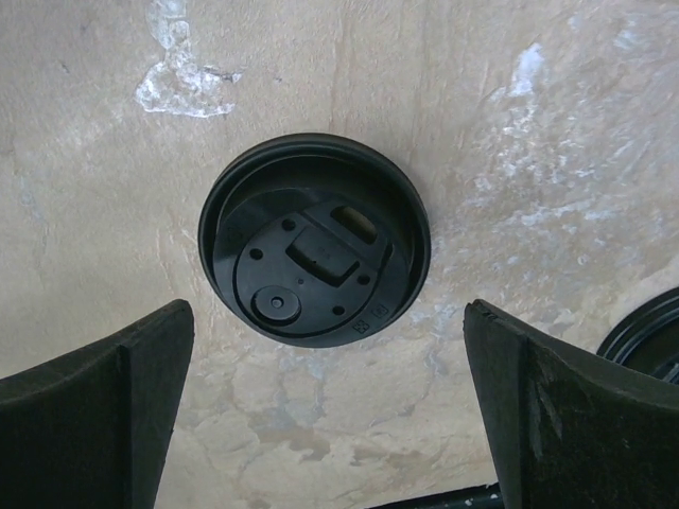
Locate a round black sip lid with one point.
column 314, row 238
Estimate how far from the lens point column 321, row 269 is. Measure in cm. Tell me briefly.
I'd say 16.9 cm.
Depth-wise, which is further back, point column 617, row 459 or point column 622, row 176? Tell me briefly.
The farther one is point column 622, row 176.
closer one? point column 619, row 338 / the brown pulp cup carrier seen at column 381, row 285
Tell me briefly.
I can't spot any brown pulp cup carrier.
